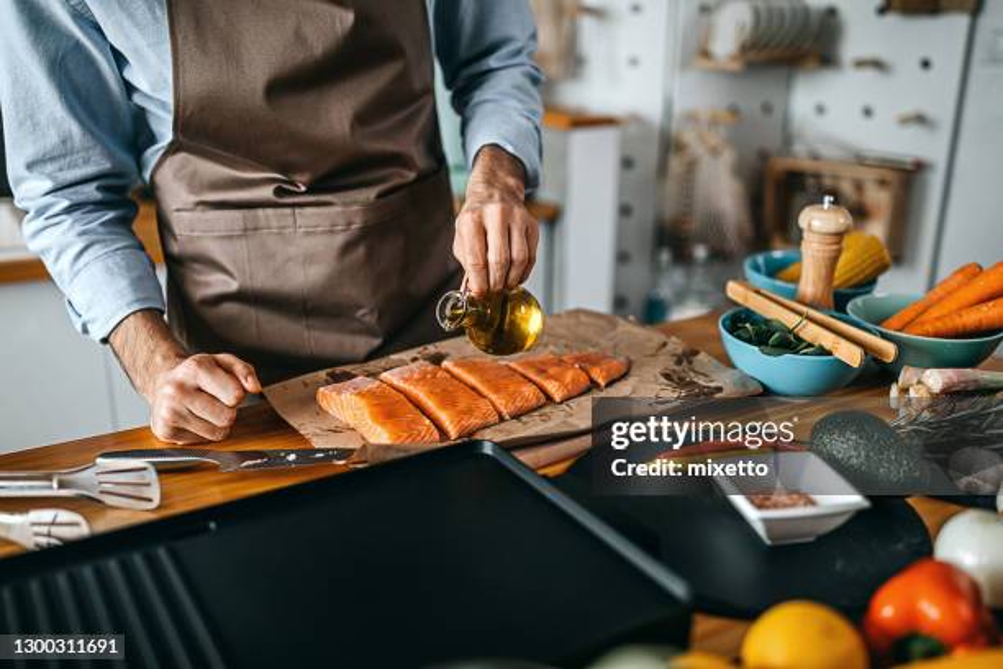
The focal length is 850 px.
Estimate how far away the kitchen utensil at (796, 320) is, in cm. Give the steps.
Opposite edges: (726, 284), (864, 361)
True span: about 22.2 cm
Apparent span = sqrt((864 - 726)^2 + (361 - 284)^2) = 158 px
Distance from the camera = focal length * true span / apparent span = 850 * 22.2 / 158 = 119.4 cm
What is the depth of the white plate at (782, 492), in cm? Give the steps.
Opposite edges: (725, 497), (868, 498)
True span: about 13.7 cm
Apparent span = sqrt((868 - 725)^2 + (498 - 497)^2) = 143 px
Distance from the camera = focal length * true span / apparent span = 850 * 13.7 / 143 = 81.4 cm
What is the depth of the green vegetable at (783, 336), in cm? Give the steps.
Opposite edges: (735, 311), (815, 355)
True span: about 13.1 cm
Apparent span = sqrt((815 - 735)^2 + (355 - 311)^2) = 91 px
Distance from the camera = focal length * true span / apparent span = 850 * 13.1 / 91 = 122.4 cm
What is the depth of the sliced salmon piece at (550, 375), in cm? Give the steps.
Opposite edges: (508, 364), (591, 386)
True span: about 12.5 cm
Apparent span = sqrt((591 - 508)^2 + (386 - 364)^2) = 86 px
Distance from the camera = focal length * true span / apparent span = 850 * 12.5 / 86 = 123.5 cm
